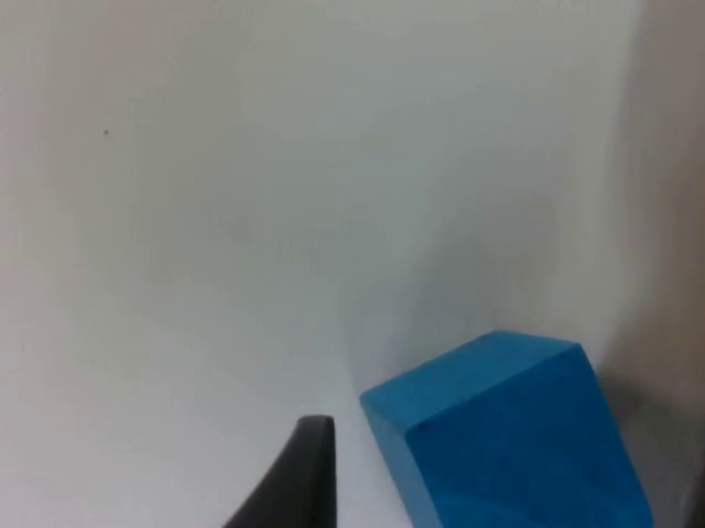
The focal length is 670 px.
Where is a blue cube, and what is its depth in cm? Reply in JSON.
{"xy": [498, 433], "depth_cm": 15.7}
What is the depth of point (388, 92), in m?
0.205
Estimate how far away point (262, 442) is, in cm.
19.4
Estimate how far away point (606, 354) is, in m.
0.215
